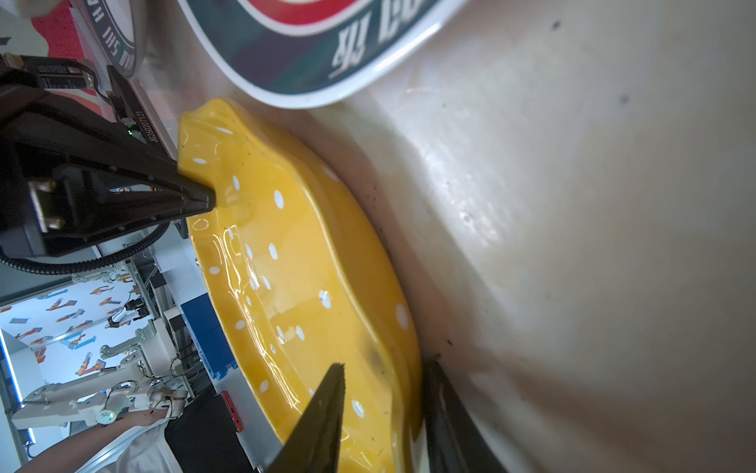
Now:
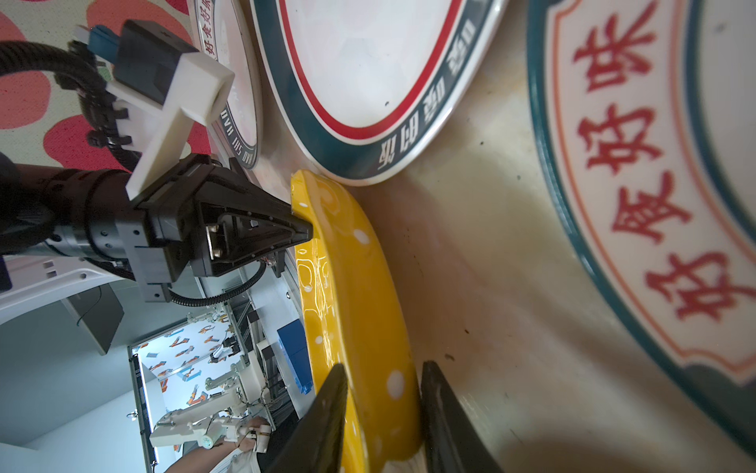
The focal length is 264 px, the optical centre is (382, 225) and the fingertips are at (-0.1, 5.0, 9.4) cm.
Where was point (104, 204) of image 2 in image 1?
out of view
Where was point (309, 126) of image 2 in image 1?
[219, 6]
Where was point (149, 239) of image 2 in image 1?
out of view
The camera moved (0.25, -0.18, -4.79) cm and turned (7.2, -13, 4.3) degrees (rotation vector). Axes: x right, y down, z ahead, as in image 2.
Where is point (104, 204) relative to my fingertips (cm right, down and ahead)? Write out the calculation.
Match in image 1: out of view, so can't triangulate
Estimated depth ≈ 16.4 cm
Right of the camera = (x − centre x) × depth / focal length = (104 − 382) × 16.4 / 264 = -17.3 cm
Down from the camera = (y − centre y) × depth / focal length = (204 − 225) × 16.4 / 264 = -1.3 cm
Offset = (right, down, depth) − fingertips = (-17.3, -1.3, 16.4) − (-0.1, 5.0, 9.4) = (-17.2, -6.3, 7.0) cm
Between the fingers? no
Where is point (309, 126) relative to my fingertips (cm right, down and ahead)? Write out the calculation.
Match in image 1: (219, 6)
Lens distortion: small
Corrected for the turn = (219, 6) rotated by (-7.2, 13, -4.3) degrees = (290, 83)
Disparity in y = 83 − 126 = -43 px
Pixels from centre = 83 − 225 = -142 px
Depth = (focal length × move down − pixels from centre × move ahead) / disparity = (264 × (-0.18) − (-142) × (-4.79)) / (-43) = (-47.52 − 680.18) / (-43) = -727.7 / (-43) = 16.9 cm
Right of the camera ≈ -4.7 cm
Down from the camera ≈ -6.0 cm
Offset = (right, down, depth) − fingertips = (-4.7, -6.0, 16.9) − (-0.1, 5.0, 9.4) = (-4.6, -11.0, 7.5) cm
Between the fingers? no
